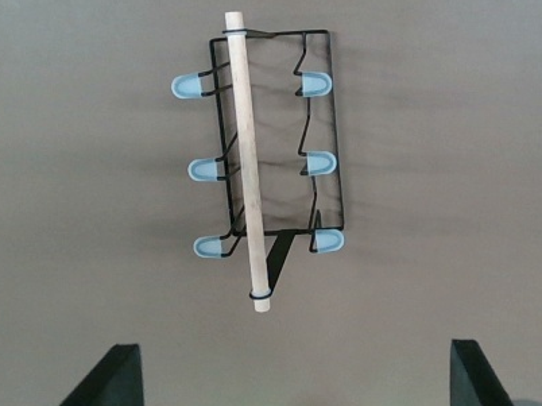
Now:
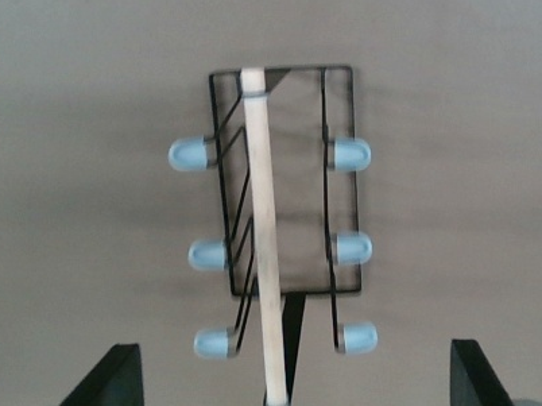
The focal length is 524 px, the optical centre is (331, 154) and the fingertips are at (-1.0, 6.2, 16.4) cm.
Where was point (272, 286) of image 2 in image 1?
[253, 189]
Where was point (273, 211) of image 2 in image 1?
[252, 126]
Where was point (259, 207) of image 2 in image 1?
[241, 123]
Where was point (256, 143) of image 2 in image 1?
[238, 70]
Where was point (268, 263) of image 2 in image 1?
[249, 169]
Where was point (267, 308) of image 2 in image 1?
[249, 207]
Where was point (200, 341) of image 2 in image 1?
[198, 243]
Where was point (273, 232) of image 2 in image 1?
[252, 144]
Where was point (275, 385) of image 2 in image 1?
[259, 277]
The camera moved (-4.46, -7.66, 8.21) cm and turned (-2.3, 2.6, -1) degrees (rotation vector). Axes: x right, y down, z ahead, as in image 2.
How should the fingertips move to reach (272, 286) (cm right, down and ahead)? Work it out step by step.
Match in image 1: (253, 189)
Lens distortion: small
Without the rotation = (253, 189) rotated by (2.3, -2.6, 1) degrees = (228, 167)
Parallax in y = 167 - 286 = -119 px
Pixels from centre = 167 - 154 = 13 px
Depth = (focal length * move down - pixels from centre * move ahead) / parallax = (524 * (-7.66) - 13 * 8.21) / (-119) = (-4013.84 - 106.73) / (-119) = -4120.57 / (-119) = 34.6 cm
Right of the camera = (x - centre x) * depth / focal length = (272 - 331) * 34.6 / 524 = -3.9 cm
Down from the camera = (y - centre y) * depth / focal length = (286 - 154) * 34.6 / 524 = 8.7 cm
From the fingertips = (right, down, depth) - fingertips = (-3.9, 8.7, 34.6) - (-1.0, 6.2, 16.4) = (-2.9, 2.5, 18.2) cm
Between the fingers? no
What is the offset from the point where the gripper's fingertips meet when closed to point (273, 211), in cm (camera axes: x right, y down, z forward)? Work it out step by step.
Match in image 1: (252, 126)
Lens distortion: small
Without the rotation = (252, 126) rotated by (2.3, -2.6, 1) degrees = (228, 103)
Parallax in y = 103 - 211 = -108 px
Pixels from centre = 103 - 154 = -51 px
Depth = (focal length * move down - pixels from centre * move ahead) / parallax = (524 * (-7.66) - (-51) * 8.21) / (-108) = (-4013.84 - (-418.71)) / (-108) = -3595.13 / (-108) = 33.3 cm
Right of the camera = (x - centre x) * depth / focal length = (273 - 331) * 33.3 / 524 = -3.7 cm
Down from the camera = (y - centre y) * depth / focal length = (211 - 154) * 33.3 / 524 = 3.6 cm
From the fingertips = (right, down, depth) - fingertips = (-3.7, 3.6, 33.3) - (-1.0, 6.2, 16.4) = (-2.7, -2.6, 16.9) cm
Between the fingers? no
